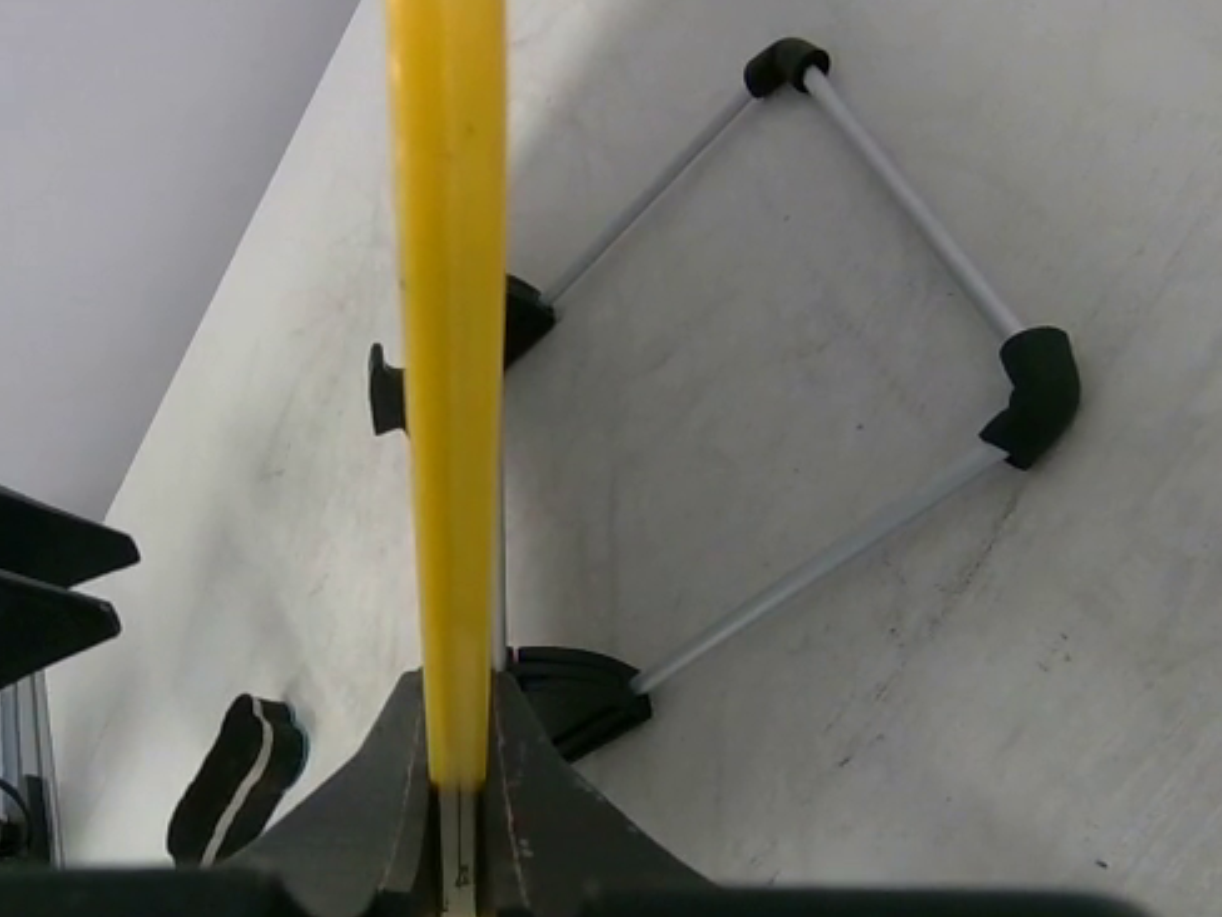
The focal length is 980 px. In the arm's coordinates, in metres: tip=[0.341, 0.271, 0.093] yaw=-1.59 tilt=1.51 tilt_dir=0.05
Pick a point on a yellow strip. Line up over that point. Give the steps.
Yellow strip: pixel (446, 13)
Where the gripper would land: (780, 819)
Error right in the image ≈ 0.082 m (as if seen from straight overhead; perspective puts the point's pixel left of the landing spot)
Error up in the image ≈ -0.012 m (as if seen from straight overhead; perspective puts the point's pixel above the landing spot)
Image right, in the arm's axes = (cos(yaw), sin(yaw)) = (cos(-1.59), sin(-1.59)) = (-0.019, -1.000)
Image up, in the arm's axes = (-sin(yaw), cos(yaw)) = (1.000, -0.019)
Move = error right * image right + error up * image up = 0.082 * (-0.019, -1.000) + (-0.012) * (1.000, -0.019) = (-0.014, -0.082) m
Target = tip + move = (0.341, 0.271) + (-0.014, -0.082) = (0.327, 0.189) m
Length of the move = sqrt((-0.014)^2 + (-0.082)^2) = 0.083 m
Lined up before the move (within 0.02 m)? 0.083 >= 0.02, so no
